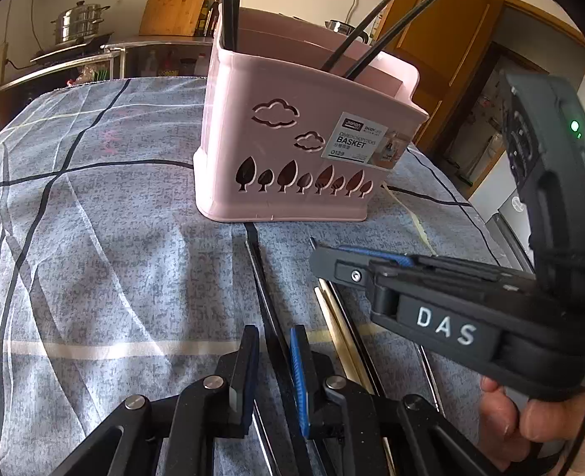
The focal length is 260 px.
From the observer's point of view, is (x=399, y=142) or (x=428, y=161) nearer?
(x=399, y=142)

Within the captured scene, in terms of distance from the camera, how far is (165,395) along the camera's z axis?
0.087 meters

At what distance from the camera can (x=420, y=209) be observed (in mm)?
274

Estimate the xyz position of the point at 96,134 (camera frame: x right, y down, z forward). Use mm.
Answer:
(-198, -115, 193)

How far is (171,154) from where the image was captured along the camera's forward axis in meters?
0.200

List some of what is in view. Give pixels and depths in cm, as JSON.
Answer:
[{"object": "blue plaid cloth", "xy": [91, 233], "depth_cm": 12.5}]

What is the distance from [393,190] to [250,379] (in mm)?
264

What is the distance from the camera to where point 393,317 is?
0.078 meters

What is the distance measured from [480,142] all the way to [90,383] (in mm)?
4225

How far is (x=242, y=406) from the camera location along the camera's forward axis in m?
0.061

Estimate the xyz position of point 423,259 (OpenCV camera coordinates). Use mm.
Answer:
(76, 10, 135)

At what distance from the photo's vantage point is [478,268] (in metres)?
0.112

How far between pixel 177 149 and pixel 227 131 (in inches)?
4.16

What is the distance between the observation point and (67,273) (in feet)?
0.339

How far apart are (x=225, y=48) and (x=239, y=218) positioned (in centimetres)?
11.1

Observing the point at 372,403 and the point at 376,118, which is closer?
the point at 372,403

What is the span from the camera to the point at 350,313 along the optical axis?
15.1 cm

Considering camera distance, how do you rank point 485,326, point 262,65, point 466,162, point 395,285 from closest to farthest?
point 485,326
point 395,285
point 262,65
point 466,162
